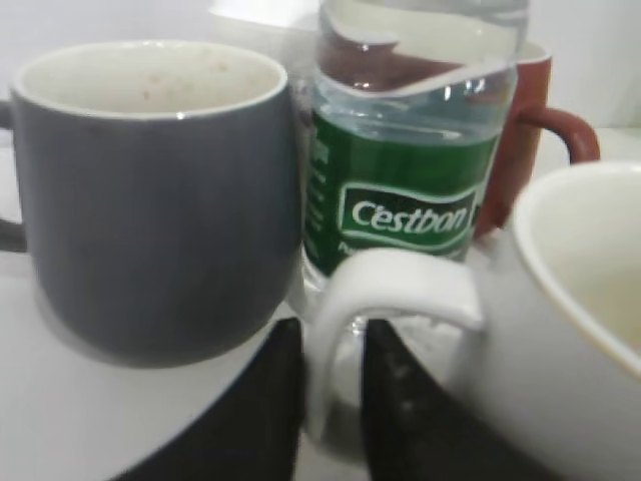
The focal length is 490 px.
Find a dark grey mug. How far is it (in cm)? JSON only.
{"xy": [156, 167], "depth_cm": 12.2}
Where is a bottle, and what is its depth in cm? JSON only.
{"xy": [415, 79], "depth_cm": 12.5}
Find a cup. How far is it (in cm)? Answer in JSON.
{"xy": [531, 115], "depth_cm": 19.5}
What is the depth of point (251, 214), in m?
0.143
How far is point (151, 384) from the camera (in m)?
0.154
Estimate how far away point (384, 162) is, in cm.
13.5
